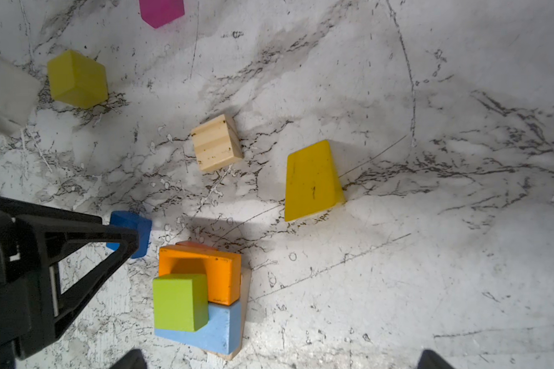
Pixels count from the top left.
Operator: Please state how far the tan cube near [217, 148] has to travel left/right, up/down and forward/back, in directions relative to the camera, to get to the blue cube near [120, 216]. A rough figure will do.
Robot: 0.09m left / 0.04m down / 0.03m forward
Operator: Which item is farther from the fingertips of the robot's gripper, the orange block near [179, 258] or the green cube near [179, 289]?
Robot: the orange block
